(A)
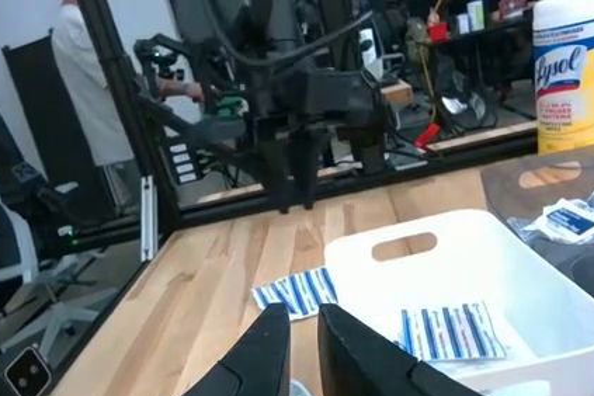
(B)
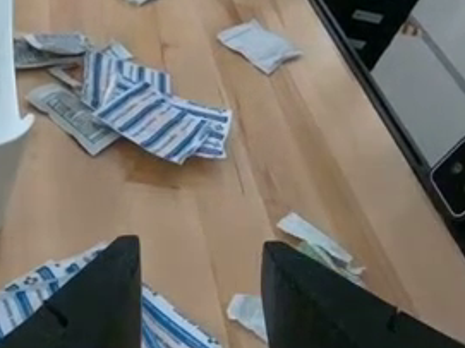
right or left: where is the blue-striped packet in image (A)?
right

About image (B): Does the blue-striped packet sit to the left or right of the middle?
left

